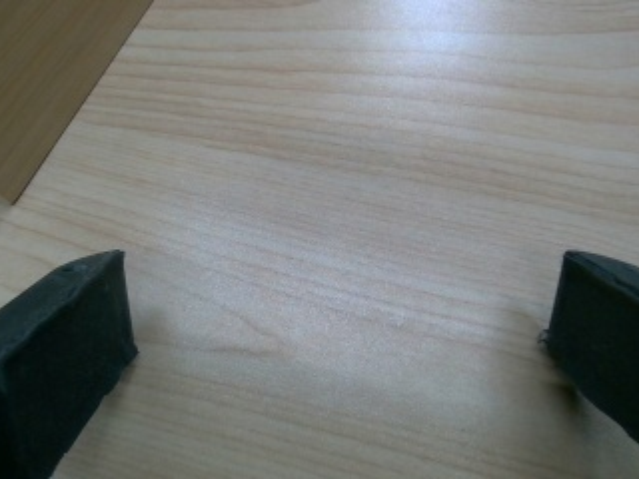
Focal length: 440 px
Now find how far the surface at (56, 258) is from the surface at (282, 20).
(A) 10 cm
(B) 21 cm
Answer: (A) 10 cm
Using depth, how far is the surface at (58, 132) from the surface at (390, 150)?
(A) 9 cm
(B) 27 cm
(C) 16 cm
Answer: (A) 9 cm
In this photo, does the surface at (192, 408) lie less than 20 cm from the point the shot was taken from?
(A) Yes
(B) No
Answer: (A) Yes
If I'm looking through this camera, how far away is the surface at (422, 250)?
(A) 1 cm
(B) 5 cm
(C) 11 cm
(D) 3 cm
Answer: (C) 11 cm
